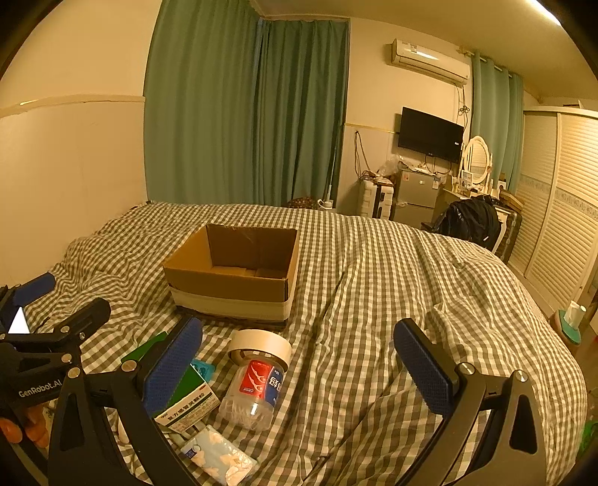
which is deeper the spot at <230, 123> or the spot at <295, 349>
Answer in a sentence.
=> Between the spot at <230, 123> and the spot at <295, 349>, the one lying at greater depth is the spot at <230, 123>.
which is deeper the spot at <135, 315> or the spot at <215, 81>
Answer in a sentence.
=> Between the spot at <135, 315> and the spot at <215, 81>, the one lying at greater depth is the spot at <215, 81>.
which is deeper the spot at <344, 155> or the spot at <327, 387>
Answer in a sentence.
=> Between the spot at <344, 155> and the spot at <327, 387>, the one lying at greater depth is the spot at <344, 155>.
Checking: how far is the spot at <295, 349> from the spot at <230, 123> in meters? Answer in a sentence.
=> Taking depth into account, the spot at <295, 349> and the spot at <230, 123> are 1.86 m apart.
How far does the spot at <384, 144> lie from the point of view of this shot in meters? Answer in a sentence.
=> The camera is separated from the spot at <384, 144> by 2.04 m.
